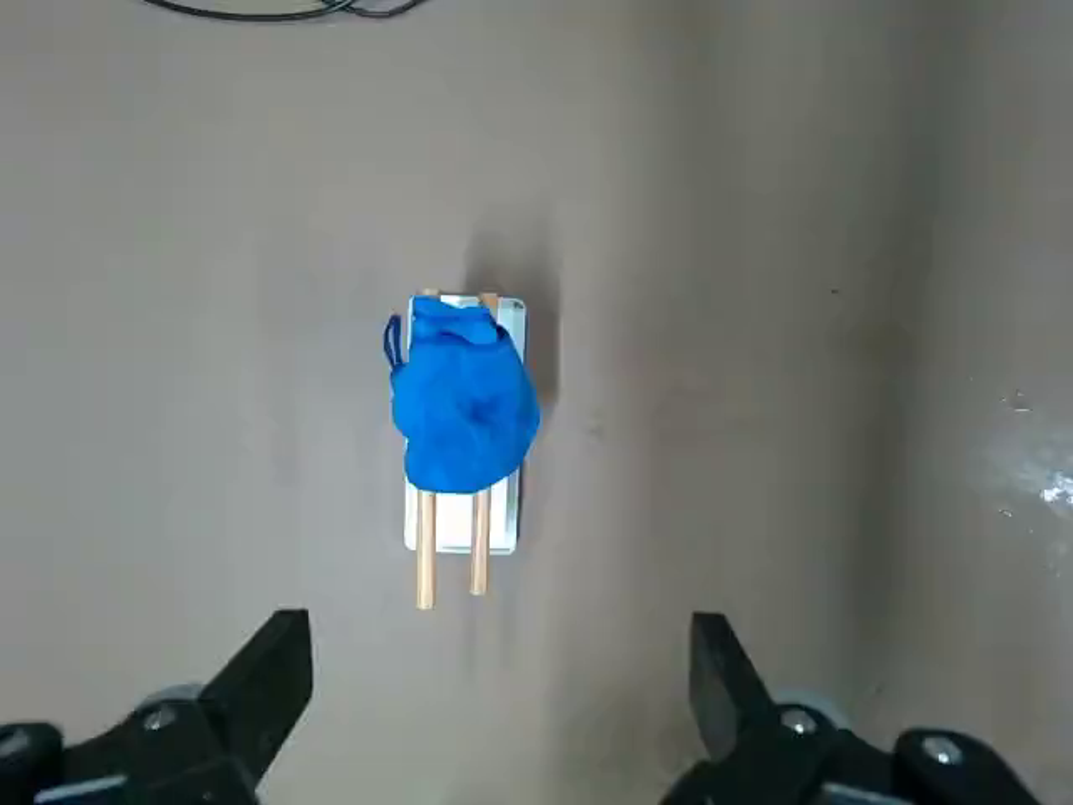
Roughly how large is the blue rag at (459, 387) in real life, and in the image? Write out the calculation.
Physical size ≈ 13.6 cm
Edge pixels: (439, 300), (483, 488)
Apparent size = √((483 - 439)² + (488 - 300)²) = 193 px
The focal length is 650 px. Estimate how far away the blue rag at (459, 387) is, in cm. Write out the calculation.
Depth = focal length × physical size / apparent size = 650 × 13.6 / 193 = 45.8 cm
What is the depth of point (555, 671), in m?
0.65
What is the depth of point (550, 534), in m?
0.63
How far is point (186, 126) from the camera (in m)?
0.58
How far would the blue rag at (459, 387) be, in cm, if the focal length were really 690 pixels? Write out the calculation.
Depth = focal length × physical size / apparent size = 690 × 13.6 / 193 = 48.6 cm
